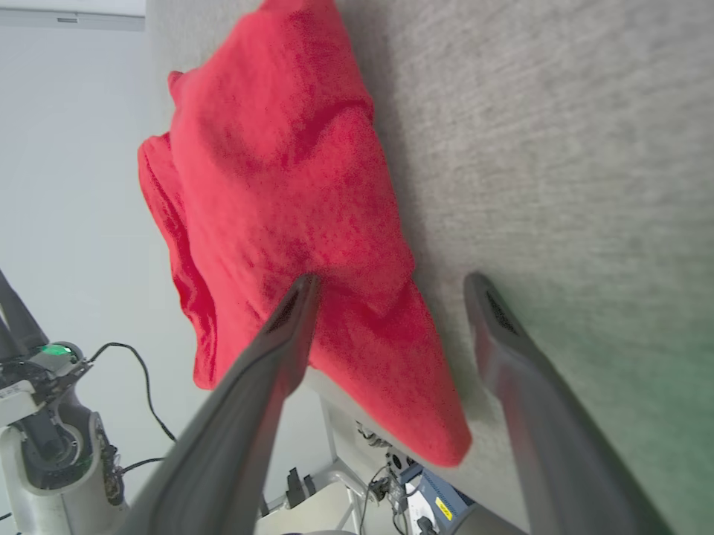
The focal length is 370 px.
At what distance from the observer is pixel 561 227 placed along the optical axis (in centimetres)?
8.0

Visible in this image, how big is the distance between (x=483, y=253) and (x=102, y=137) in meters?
0.935

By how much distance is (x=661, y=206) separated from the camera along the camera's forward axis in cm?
6.3

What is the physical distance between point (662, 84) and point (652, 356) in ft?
0.180

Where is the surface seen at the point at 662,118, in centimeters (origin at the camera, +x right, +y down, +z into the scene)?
(5.4, -2.7, 5.9)

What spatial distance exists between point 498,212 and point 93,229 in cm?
91.0

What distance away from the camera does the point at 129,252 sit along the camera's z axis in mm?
826

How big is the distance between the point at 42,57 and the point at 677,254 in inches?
41.23

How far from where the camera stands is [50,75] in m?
0.743

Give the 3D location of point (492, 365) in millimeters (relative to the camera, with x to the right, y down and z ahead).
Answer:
(31, 23, 82)

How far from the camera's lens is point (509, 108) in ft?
0.266

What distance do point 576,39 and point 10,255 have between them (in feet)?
3.153

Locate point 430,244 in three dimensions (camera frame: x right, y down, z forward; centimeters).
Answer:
(2.4, -0.8, 11.7)

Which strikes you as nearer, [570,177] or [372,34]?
[570,177]

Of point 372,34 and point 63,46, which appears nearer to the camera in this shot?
point 372,34

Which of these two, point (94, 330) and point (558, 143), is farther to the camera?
point (94, 330)

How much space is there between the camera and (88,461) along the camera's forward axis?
314mm

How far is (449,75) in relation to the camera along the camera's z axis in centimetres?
9.1

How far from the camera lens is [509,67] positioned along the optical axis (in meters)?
0.078

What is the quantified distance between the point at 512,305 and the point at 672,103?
0.058 metres

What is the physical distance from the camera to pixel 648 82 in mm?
59

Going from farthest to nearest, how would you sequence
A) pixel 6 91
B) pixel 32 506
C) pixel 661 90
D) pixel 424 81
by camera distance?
1. pixel 6 91
2. pixel 32 506
3. pixel 424 81
4. pixel 661 90

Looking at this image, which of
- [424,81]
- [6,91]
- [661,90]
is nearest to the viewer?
[661,90]
